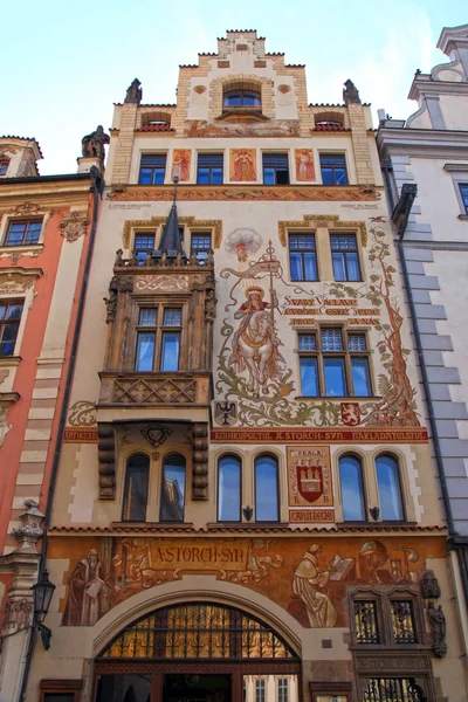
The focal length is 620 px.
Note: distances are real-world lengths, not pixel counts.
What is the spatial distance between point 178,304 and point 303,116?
10405mm

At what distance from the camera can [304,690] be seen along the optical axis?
43.6ft

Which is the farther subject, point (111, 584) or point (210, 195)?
point (210, 195)

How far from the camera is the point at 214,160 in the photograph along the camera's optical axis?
2238 centimetres

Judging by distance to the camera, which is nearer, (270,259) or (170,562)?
(170,562)

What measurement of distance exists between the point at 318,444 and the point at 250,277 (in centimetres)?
575

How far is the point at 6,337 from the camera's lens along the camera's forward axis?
60.3 feet

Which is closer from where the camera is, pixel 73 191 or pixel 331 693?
pixel 331 693

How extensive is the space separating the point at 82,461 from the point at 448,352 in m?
10.4

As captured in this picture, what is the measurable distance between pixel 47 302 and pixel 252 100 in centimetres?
1192

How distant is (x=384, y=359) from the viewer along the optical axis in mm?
17547

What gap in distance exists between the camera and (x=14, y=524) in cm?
1497

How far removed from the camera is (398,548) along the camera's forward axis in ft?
48.4

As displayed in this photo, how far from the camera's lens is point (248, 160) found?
22062 millimetres

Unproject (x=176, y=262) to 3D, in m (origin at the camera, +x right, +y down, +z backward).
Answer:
(-1.67, -2.54, -17.94)

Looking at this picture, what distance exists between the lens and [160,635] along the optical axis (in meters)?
14.0

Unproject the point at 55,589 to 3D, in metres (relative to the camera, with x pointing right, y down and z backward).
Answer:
(-4.08, 5.44, -14.23)

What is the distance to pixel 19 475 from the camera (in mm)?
15750

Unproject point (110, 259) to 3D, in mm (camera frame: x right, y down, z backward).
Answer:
(-3883, -2890, -19594)

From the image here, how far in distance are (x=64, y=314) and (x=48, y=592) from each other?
8.04 meters

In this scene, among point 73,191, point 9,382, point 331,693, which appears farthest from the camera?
point 73,191

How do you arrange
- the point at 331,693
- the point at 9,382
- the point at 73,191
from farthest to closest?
1. the point at 73,191
2. the point at 9,382
3. the point at 331,693

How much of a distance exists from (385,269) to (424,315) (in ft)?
6.71
